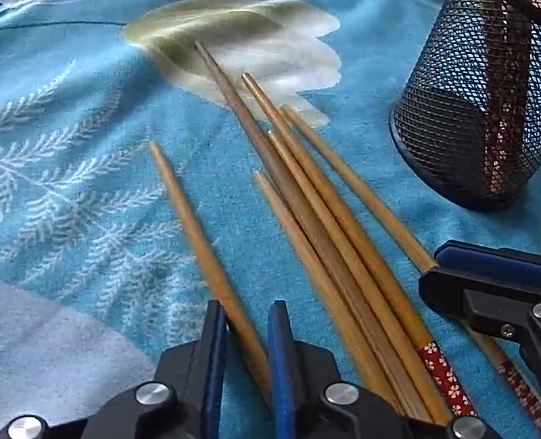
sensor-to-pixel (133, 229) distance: 0.140 m.
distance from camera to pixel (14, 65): 0.175 m.
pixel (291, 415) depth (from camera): 0.077 m.
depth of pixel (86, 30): 0.198 m.
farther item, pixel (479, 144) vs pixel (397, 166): Pixel (397, 166).
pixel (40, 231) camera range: 0.130 m.
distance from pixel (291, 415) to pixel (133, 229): 0.089 m.
